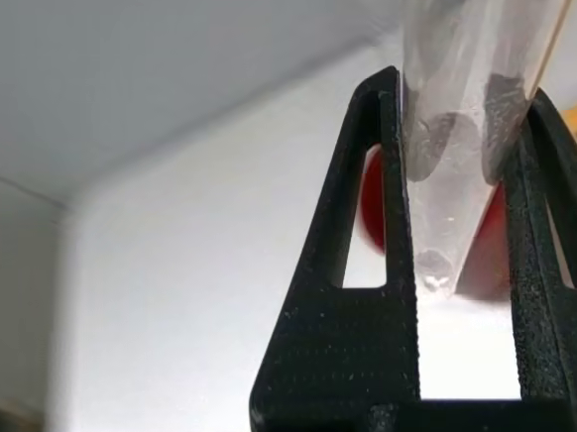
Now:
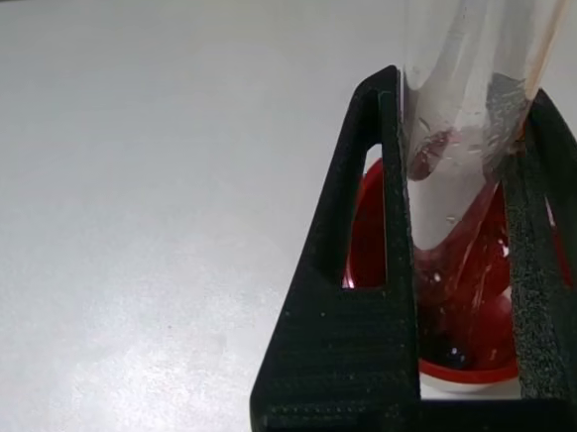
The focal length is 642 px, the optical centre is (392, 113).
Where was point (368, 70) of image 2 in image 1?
hidden
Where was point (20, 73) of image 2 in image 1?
[172, 190]
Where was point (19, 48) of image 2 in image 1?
[168, 174]
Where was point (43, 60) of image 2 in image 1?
[184, 177]
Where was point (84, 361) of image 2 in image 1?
[252, 354]
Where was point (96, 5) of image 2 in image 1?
[207, 129]
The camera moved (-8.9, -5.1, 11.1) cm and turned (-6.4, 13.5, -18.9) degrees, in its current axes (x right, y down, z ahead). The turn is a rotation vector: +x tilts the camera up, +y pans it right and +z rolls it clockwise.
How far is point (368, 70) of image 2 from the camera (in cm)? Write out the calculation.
Match in image 1: hidden, so can't triangulate
Estimated depth ≈ 34.5 cm
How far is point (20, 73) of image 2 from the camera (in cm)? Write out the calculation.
Match in image 1: (172, 190)
Lens distortion: small
Corrected for the turn = (172, 190) rotated by (6.4, -13.5, 18.9) degrees = (-16, 13)
Shift in y = 13 - 73 = -60 px
Pixels from centre = 13 - 113 = -100 px
Depth = (focal length · move down - pixels from centre · move ahead) / shift = (642 · (-5.1) - (-100) · 11.1) / (-60) = (-3274.2 - (-1110)) / (-60) = -2164.2 / (-60) = 36.1 cm
